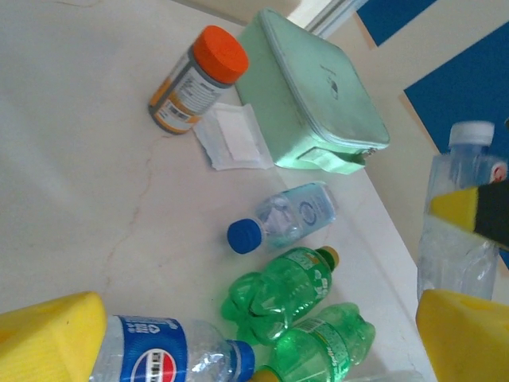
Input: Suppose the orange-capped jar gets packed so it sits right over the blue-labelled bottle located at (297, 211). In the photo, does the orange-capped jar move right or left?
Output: right
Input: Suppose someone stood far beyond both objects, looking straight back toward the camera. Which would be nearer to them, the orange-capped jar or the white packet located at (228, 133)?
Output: the white packet
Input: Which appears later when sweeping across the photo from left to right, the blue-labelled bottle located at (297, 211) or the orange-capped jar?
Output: the blue-labelled bottle
